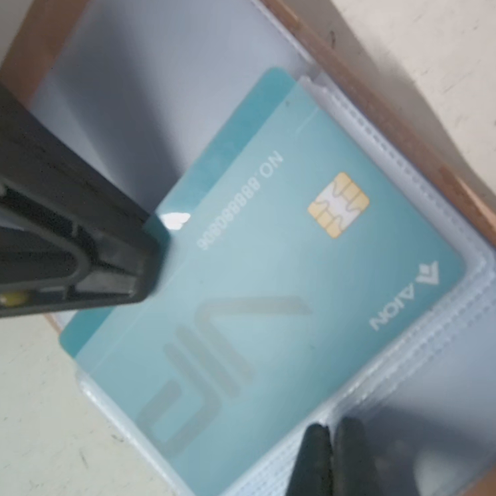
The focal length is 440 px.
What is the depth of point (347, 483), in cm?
7.4
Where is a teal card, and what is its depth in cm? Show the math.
Location: (306, 263)
Edge pixels: (164, 199), (339, 388)
Size in the image = √((339 - 164)² + (388 - 199)²) = 258 px
Real size ≈ 5.5 cm
Distance = focal length · real size / size in the image = 440 · 5.5 / 258 = 9.4 cm
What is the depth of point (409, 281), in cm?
8.9
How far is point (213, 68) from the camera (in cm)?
10.5
